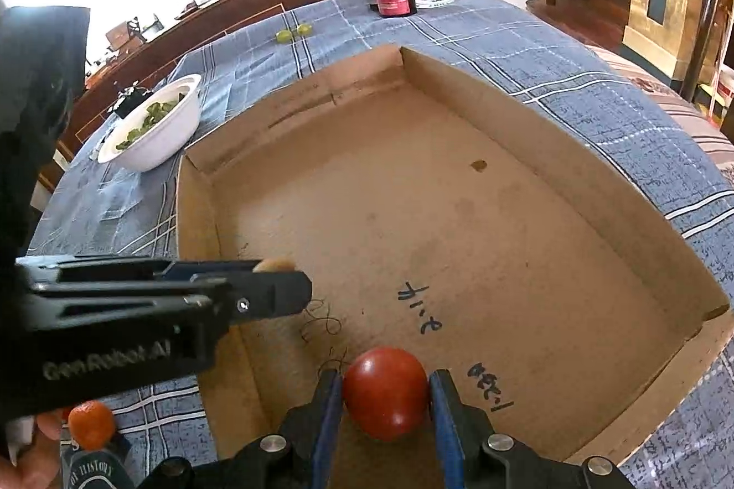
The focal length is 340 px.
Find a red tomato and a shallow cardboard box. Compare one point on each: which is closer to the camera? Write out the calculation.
Red tomato: at (384, 384), depth ≈ 11.2 cm
Shallow cardboard box: at (388, 171), depth ≈ 20.7 cm
Depths: 11.2 < 20.7
Answer: red tomato
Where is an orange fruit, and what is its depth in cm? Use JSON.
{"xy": [102, 424], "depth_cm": 14.6}
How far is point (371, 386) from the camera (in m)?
0.113
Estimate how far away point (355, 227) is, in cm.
19.0
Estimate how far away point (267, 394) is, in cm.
15.4
